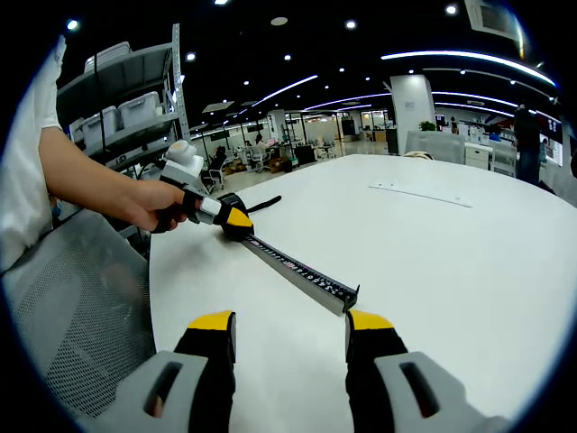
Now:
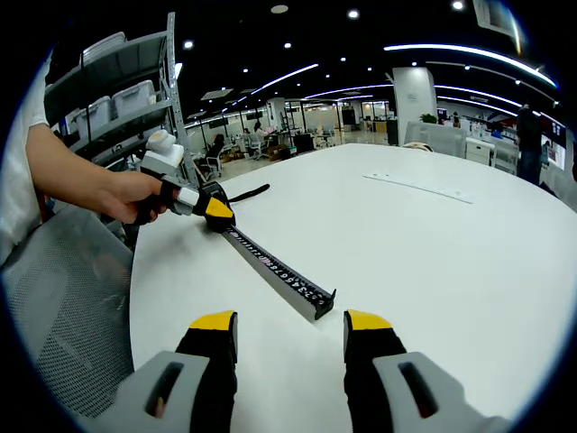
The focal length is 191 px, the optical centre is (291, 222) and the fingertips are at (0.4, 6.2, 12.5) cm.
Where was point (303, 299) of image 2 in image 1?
[331, 296]
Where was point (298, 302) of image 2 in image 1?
[326, 300]
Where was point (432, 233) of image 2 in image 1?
[436, 235]
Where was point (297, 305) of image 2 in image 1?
[325, 302]
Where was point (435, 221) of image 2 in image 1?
[438, 225]
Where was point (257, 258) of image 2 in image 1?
[283, 264]
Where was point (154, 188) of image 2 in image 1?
[177, 198]
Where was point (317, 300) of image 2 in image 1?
[344, 295]
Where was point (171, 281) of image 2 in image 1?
[193, 288]
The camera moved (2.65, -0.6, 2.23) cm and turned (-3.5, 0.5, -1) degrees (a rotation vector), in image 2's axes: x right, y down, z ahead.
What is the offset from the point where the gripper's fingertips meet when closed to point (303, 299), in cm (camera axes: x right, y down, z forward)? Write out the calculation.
Same point in image 1: (331, 296)
Lens distortion: too large to triangulate
Depth ≈ 16.3 cm
Right of the camera ≈ 1.1 cm
Down from the camera ≈ 6.9 cm
From the fingertips = (right, down, depth) − fingertips = (1.1, 6.9, 16.3) − (0.4, 6.2, 12.5) = (0.7, 0.7, 3.8) cm
Between the fingers? no
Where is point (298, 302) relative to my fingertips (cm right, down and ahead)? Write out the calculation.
Same point in image 1: (326, 300)
Lens distortion: too large to triangulate
Depth ≈ 16.7 cm
Right of the camera ≈ 0.7 cm
Down from the camera ≈ 7.4 cm
From the fingertips = (right, down, depth) − fingertips = (0.7, 7.4, 16.7) − (0.4, 6.2, 12.5) = (0.3, 1.2, 4.2) cm
Between the fingers? no
